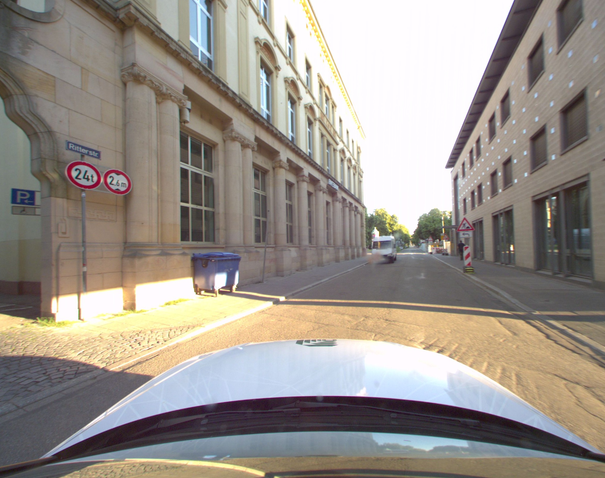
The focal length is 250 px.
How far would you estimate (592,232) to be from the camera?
7098 millimetres

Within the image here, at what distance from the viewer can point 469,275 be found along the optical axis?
38.3 feet

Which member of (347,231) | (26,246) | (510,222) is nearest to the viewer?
(26,246)

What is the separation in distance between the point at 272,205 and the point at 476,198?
694 inches

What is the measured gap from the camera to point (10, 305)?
6887mm

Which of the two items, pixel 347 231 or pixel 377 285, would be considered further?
pixel 347 231

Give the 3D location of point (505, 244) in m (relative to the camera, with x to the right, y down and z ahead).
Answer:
(11.82, 0.33, 14.02)

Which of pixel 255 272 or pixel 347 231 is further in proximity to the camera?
pixel 347 231

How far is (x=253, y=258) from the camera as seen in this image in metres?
10.5

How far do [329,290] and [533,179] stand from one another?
1035 cm

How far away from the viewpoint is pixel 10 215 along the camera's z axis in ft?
28.3

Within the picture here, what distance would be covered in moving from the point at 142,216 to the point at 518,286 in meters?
11.5

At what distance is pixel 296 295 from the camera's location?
848 cm

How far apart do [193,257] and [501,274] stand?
12.9 meters

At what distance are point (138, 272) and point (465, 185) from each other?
2787 cm

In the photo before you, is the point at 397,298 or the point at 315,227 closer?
the point at 397,298

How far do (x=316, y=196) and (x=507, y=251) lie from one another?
12.7 meters

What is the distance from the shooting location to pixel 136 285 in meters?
6.13

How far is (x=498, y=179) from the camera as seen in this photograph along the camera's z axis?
48.9ft

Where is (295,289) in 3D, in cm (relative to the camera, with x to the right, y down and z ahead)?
(-28, 186, 937)

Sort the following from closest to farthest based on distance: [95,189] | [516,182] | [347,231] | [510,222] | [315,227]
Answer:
[95,189] < [516,182] < [510,222] < [315,227] < [347,231]

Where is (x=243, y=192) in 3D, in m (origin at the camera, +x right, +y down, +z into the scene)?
(-2.44, -1.89, 10.49)

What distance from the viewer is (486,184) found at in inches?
683
